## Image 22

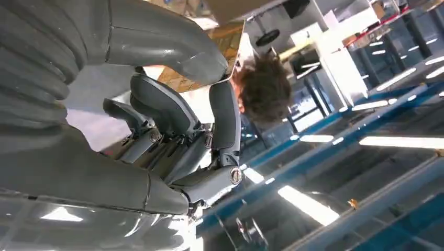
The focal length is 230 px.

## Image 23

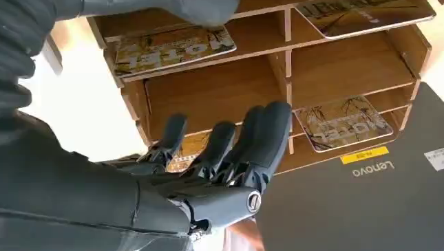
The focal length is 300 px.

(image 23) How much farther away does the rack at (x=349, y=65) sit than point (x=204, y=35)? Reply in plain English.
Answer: Around 0.3 ft, I think.
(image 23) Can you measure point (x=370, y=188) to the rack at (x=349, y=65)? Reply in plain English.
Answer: Looks like 0.8 ft.
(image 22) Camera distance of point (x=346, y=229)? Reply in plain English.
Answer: Roughly 7.1 ft.
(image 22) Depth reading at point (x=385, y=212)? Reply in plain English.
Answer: It's about 7.1 ft away.
